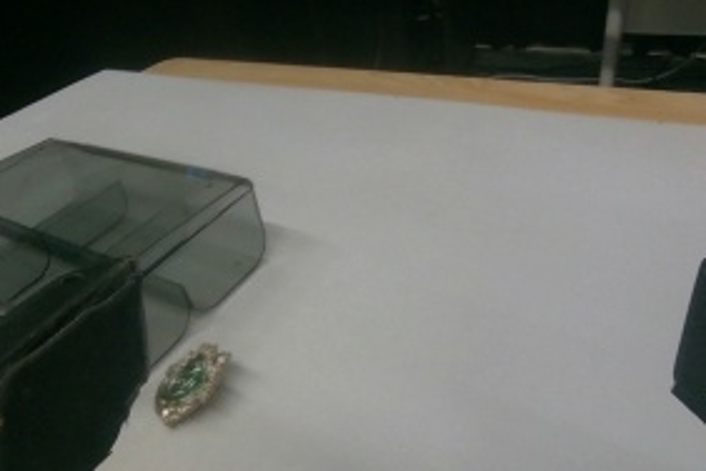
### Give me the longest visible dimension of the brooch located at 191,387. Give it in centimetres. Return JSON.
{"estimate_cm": 3.7}

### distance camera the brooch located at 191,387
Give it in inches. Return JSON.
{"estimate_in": 9.0}

